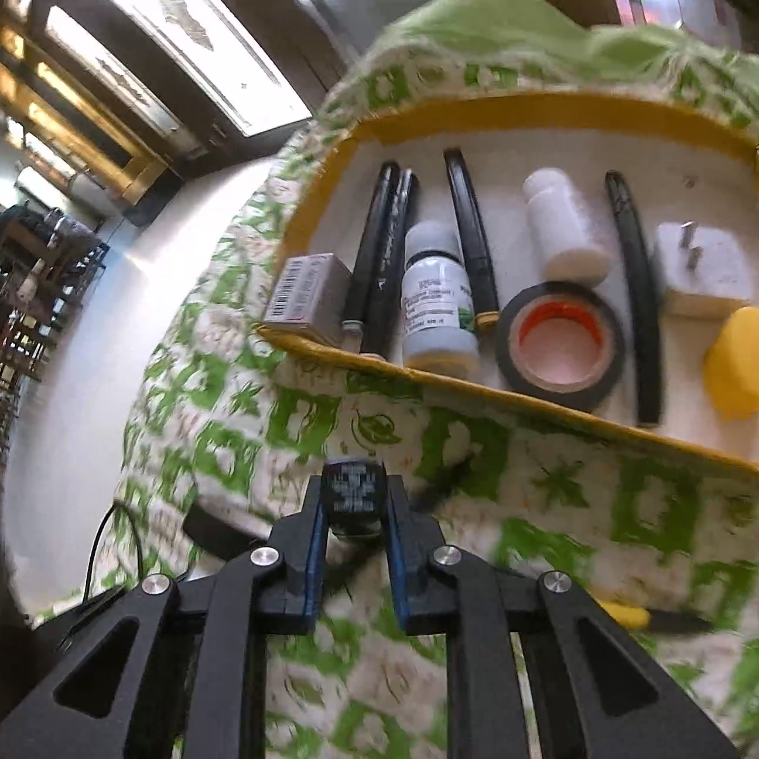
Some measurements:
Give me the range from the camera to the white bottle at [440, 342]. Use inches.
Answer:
5.6 inches
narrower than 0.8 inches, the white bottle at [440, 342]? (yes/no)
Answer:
no
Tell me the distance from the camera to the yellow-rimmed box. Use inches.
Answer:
6.0 inches
